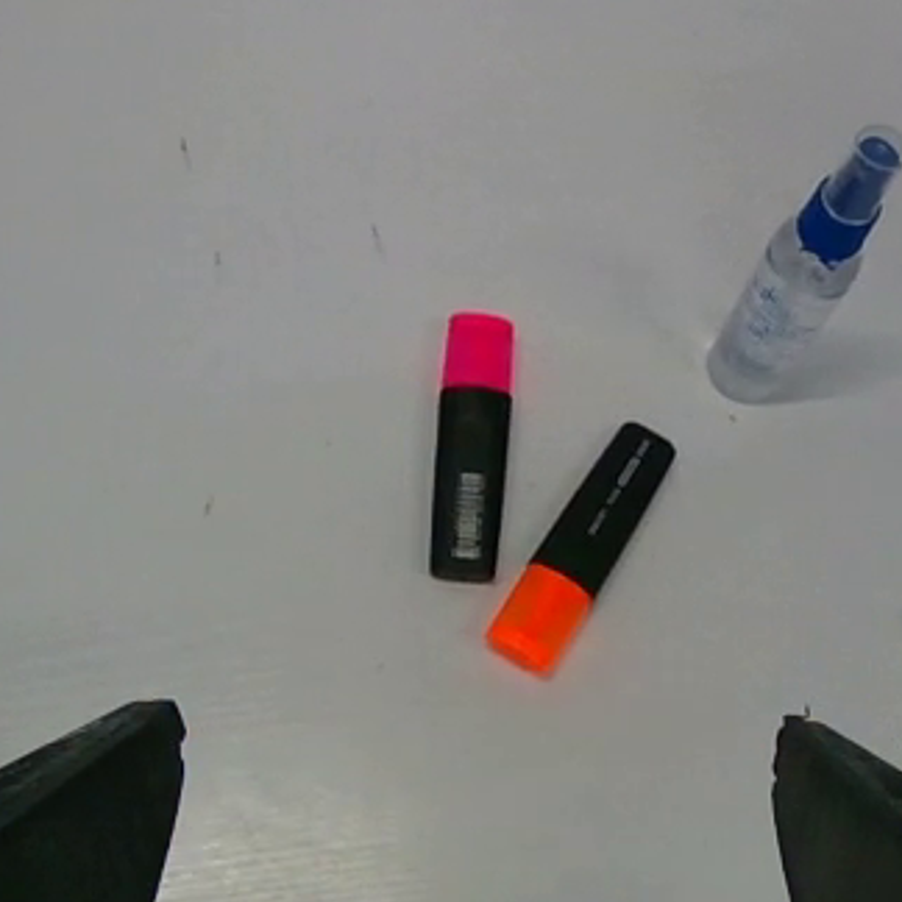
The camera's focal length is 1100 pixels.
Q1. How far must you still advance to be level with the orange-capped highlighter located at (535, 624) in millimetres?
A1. 158 mm

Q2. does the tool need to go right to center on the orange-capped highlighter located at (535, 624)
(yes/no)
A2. yes

